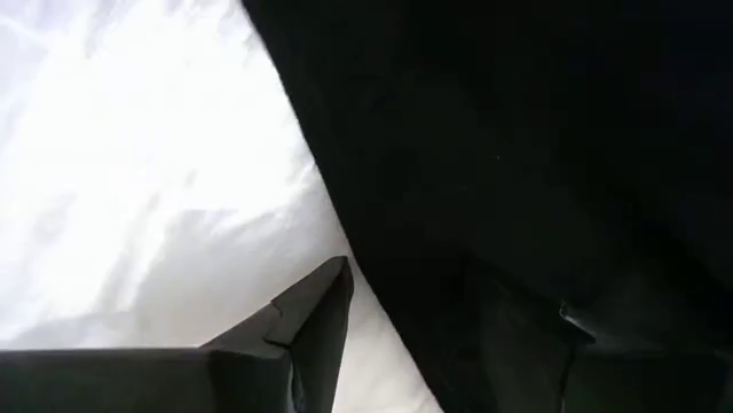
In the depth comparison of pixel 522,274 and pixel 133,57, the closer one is pixel 133,57.
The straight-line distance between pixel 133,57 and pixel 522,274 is 5.2 inches.
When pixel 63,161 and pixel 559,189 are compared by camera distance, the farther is pixel 559,189.
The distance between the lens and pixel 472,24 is 4.4 inches.
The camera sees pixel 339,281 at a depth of 3.6 inches.
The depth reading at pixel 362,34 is 4.2 inches.
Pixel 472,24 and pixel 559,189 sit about 2.4 inches from each other.
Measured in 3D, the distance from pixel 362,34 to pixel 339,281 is 2.8 inches.
